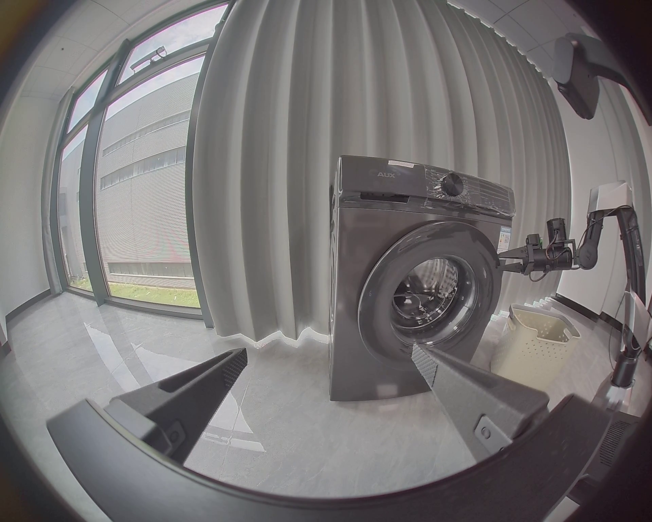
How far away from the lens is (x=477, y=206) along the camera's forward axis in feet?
1.244

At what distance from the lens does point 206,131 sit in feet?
2.035

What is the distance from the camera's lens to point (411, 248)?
0.419m

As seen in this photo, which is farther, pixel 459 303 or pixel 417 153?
pixel 417 153

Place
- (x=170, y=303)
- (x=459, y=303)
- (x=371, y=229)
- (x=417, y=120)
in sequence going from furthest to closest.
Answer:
(x=170, y=303), (x=417, y=120), (x=459, y=303), (x=371, y=229)

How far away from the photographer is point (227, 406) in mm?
515

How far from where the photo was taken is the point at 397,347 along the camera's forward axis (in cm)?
49.2

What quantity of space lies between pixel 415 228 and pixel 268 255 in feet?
2.180

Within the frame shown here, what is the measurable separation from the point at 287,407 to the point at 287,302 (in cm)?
49.0

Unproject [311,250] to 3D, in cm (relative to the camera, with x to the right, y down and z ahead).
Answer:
(-6.5, -5.1, 85.8)

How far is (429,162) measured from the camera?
2.587 feet

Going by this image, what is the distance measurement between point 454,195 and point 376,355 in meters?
0.488

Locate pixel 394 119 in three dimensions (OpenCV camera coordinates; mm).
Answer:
(353, -723, 719)

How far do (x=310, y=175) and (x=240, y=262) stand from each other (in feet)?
1.701

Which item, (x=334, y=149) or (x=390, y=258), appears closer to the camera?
(x=390, y=258)

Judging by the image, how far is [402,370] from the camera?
53.4 cm

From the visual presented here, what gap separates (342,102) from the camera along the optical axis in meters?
0.659

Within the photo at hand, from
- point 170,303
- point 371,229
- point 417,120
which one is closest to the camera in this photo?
point 371,229

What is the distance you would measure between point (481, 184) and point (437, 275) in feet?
1.017

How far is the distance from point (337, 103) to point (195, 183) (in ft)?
2.491

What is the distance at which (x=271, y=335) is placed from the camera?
37.91 inches

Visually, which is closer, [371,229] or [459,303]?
[371,229]

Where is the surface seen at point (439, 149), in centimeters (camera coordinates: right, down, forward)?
(60.4, -58.9, 73.3)
